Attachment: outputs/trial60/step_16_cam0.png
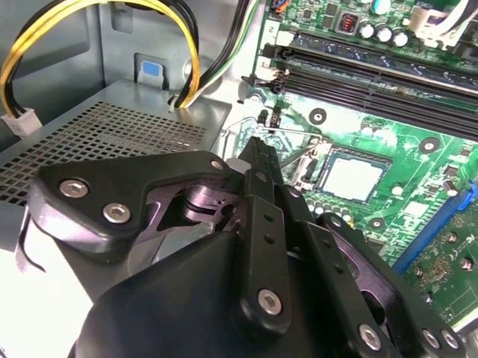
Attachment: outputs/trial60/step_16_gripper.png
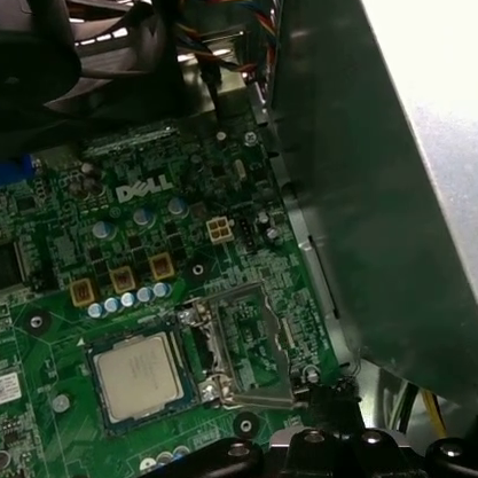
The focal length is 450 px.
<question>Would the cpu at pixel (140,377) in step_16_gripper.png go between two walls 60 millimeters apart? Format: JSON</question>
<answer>{"value": true}</answer>
